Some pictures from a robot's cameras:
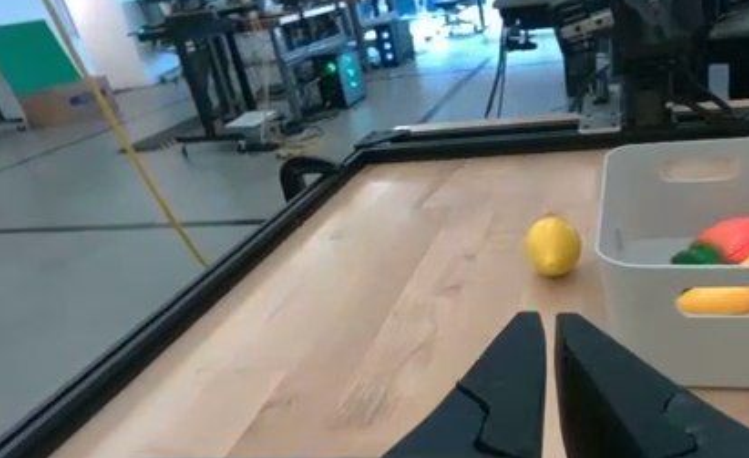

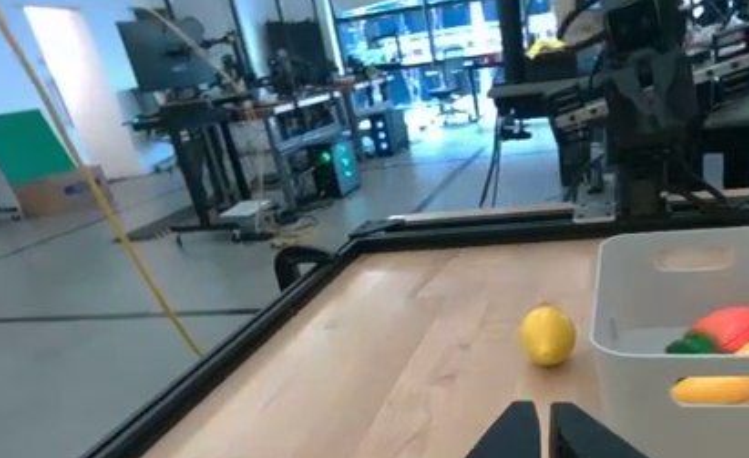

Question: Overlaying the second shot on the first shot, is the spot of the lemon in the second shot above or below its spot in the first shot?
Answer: below

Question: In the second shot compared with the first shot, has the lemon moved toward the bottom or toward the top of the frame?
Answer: toward the bottom

